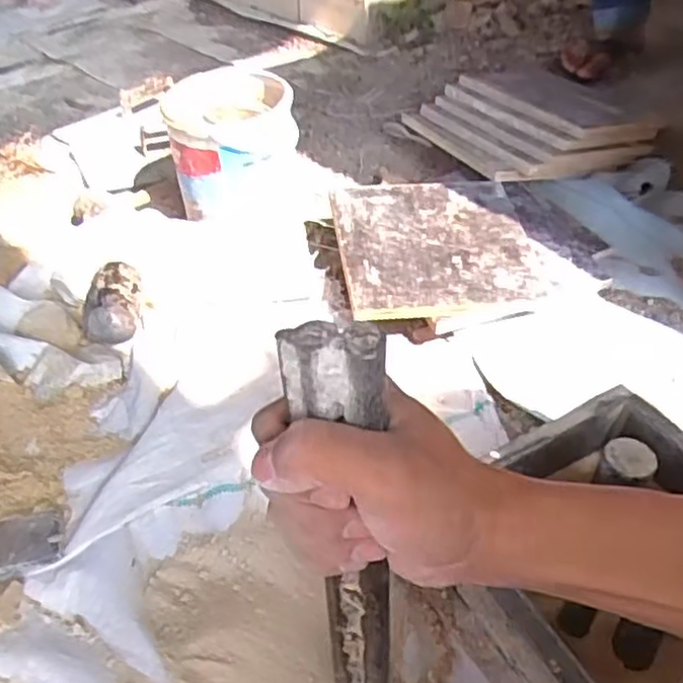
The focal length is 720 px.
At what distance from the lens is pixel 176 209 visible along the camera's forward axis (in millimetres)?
1054

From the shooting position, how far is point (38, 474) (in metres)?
0.735

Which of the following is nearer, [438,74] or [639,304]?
[639,304]

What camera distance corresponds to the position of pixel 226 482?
2.393ft

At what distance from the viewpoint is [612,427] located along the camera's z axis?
0.643 meters

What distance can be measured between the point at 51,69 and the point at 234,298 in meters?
0.764

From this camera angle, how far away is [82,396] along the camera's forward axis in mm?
817

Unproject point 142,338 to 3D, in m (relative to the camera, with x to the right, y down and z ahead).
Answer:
(-0.242, -0.003, 0.870)

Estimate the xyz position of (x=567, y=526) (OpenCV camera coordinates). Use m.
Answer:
(0.085, 0.070, 0.270)

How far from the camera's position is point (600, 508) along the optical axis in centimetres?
27.7

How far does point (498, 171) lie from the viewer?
39.11 inches

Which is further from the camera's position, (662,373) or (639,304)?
(639,304)

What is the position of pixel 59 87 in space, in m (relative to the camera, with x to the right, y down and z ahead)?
(-0.521, -0.469, 1.324)

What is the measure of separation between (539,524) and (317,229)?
2.483ft

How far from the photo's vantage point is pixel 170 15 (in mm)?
1533

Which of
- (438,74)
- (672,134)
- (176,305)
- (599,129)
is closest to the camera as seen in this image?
(176,305)

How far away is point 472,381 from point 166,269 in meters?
0.408

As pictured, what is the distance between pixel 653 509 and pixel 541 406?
0.522 metres

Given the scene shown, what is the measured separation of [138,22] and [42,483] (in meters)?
1.127

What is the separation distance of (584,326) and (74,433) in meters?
0.594

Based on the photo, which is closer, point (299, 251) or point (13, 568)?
point (13, 568)

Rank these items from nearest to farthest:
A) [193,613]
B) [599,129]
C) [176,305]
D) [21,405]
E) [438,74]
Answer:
[193,613], [21,405], [176,305], [599,129], [438,74]

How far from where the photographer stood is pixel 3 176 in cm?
110.8
